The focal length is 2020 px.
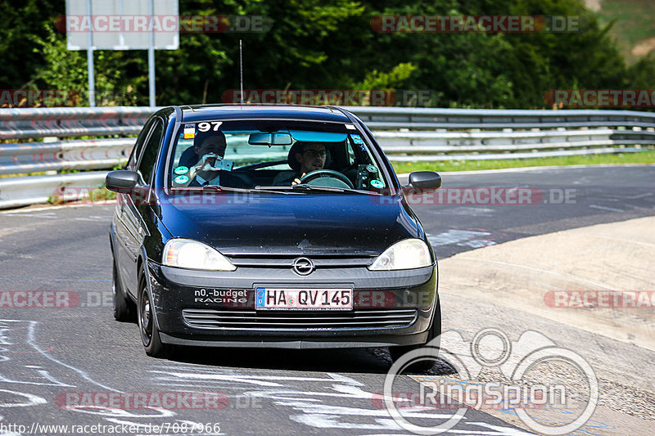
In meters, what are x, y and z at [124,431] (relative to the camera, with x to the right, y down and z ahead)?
(-0.89, 0.93, 8.84)

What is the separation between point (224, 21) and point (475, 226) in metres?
43.7

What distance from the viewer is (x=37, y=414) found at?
929cm

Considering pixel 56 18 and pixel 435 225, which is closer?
pixel 435 225

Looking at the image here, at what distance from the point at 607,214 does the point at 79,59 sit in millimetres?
23488

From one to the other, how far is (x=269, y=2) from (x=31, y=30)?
33.8 feet

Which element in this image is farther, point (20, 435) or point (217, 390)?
point (217, 390)

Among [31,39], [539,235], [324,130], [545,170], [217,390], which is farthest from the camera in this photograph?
[31,39]

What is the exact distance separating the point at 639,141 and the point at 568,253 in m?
39.3

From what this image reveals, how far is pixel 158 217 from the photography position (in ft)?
38.9

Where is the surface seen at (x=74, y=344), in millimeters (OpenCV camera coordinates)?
(-1552, 780, 12414)

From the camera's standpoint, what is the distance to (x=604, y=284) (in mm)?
19844

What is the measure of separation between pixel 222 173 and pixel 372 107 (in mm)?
26081

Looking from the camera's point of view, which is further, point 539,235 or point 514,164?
point 514,164

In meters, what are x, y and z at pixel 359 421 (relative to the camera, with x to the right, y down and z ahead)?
(0.15, 0.95, 9.42)

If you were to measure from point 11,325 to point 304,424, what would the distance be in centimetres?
462

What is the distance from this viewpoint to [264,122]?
1384 cm

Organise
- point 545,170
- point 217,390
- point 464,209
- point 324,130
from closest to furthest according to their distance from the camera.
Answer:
point 217,390
point 324,130
point 464,209
point 545,170

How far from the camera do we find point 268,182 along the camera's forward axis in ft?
43.1

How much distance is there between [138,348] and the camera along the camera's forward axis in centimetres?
1225

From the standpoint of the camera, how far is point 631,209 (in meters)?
30.5

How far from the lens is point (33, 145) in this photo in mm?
26484

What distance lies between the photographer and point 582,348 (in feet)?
48.0
